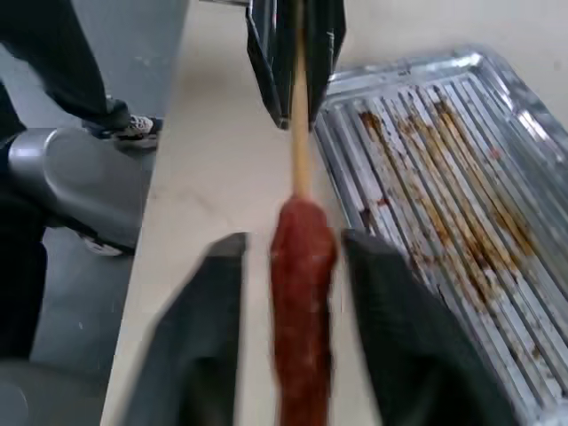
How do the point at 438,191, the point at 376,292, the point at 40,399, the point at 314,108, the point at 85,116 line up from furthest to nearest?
the point at 85,116, the point at 40,399, the point at 438,191, the point at 314,108, the point at 376,292

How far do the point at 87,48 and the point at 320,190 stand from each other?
33.62 inches

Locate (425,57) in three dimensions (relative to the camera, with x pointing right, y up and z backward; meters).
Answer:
(0.101, 0.108, -0.238)

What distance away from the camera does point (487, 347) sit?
16.0 cm

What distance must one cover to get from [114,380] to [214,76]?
198 mm

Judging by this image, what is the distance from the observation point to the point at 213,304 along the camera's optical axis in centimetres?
6.8

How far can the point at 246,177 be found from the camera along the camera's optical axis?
21.1 cm

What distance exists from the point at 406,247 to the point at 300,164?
0.109 metres

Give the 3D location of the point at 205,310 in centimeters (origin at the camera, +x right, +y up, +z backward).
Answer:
(-1.4, -1.9, -6.7)

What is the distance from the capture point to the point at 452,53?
0.239m

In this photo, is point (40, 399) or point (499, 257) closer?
point (499, 257)

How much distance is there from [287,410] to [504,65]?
0.256 metres

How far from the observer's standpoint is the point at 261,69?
11.2 centimetres

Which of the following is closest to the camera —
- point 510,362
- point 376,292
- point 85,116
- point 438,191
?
point 376,292

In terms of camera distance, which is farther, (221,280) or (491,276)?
(491,276)

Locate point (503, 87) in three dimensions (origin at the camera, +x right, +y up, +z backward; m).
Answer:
(0.146, 0.082, -0.224)

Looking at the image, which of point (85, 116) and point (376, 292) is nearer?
point (376, 292)

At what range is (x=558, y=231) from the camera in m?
0.183

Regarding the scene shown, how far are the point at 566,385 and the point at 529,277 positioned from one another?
49mm

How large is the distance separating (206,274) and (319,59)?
8.1cm

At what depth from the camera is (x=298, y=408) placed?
80 mm

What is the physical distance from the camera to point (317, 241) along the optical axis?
0.288 feet

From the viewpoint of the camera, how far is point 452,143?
0.212m
